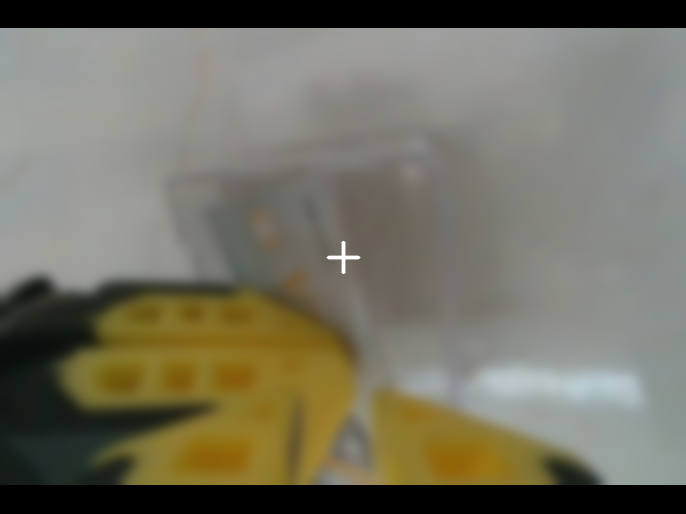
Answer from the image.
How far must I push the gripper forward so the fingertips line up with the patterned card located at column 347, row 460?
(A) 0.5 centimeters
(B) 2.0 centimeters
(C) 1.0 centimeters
(B)

